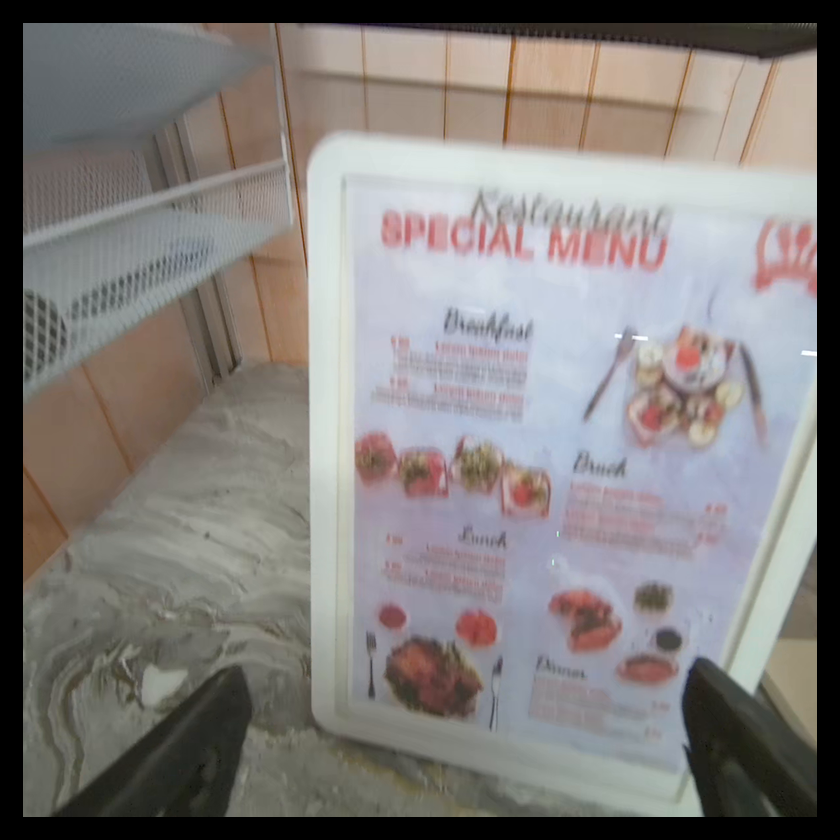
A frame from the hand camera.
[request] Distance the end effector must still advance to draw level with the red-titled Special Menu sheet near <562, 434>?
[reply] ~6.2 cm
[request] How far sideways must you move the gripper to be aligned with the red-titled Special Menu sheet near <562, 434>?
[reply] right by 3.1 cm
